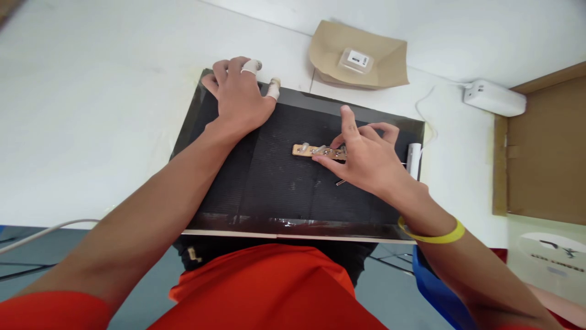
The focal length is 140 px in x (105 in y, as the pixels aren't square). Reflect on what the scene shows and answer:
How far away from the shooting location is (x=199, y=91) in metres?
0.23

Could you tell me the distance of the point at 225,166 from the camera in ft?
0.71

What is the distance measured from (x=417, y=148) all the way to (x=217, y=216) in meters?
0.39

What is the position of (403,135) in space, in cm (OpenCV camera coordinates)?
(23.3, -8.0, 29.8)

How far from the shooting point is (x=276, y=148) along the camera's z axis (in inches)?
9.37

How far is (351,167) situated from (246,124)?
15.9 centimetres

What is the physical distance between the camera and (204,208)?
0.21m

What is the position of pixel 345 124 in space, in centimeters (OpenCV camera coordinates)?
(6.8, -6.6, 18.0)

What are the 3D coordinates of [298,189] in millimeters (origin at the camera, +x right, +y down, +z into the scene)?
(10, 56, 239)

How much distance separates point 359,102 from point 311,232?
1.083 feet

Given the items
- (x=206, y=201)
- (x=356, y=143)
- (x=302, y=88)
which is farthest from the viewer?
(x=302, y=88)

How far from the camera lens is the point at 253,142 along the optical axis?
22.9cm

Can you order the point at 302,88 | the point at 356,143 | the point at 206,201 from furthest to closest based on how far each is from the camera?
1. the point at 302,88
2. the point at 206,201
3. the point at 356,143

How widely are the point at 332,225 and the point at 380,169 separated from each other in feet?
0.51

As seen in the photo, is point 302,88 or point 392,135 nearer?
point 392,135

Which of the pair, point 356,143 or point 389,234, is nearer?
point 356,143

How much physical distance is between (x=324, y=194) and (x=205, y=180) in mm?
184

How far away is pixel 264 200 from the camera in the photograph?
225 millimetres

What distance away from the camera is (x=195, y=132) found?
216 millimetres

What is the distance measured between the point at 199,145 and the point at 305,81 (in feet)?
0.79

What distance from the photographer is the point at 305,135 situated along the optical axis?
25.1 cm

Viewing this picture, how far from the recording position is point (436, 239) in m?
0.17
